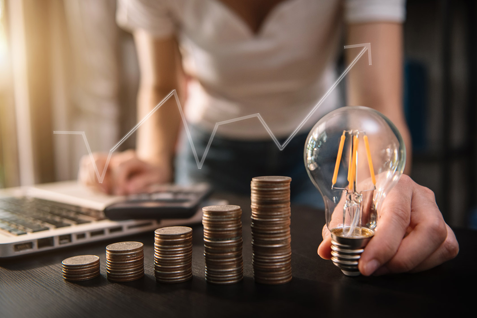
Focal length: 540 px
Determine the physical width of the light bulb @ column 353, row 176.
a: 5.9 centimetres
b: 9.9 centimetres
a
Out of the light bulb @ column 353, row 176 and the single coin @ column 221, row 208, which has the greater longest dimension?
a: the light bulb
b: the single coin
a
